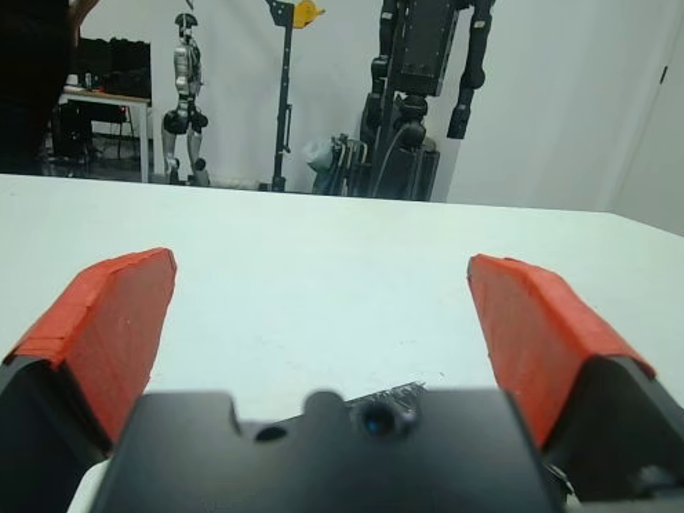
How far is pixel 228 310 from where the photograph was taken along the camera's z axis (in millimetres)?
306

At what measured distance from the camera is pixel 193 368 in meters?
0.229

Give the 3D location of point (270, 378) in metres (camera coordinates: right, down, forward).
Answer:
(-0.041, 0.071, 0.233)

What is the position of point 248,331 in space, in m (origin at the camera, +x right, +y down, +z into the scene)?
(-0.065, 0.052, 0.282)

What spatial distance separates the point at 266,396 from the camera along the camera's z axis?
8.55 inches

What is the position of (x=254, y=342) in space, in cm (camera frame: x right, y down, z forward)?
(-5.8, 5.7, 27.0)

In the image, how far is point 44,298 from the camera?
0.276 m

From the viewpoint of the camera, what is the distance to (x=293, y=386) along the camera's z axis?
23.1 centimetres

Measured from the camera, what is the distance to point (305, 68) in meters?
2.830

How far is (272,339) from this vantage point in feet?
0.914

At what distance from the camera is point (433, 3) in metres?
1.716

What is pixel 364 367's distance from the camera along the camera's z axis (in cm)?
26.4
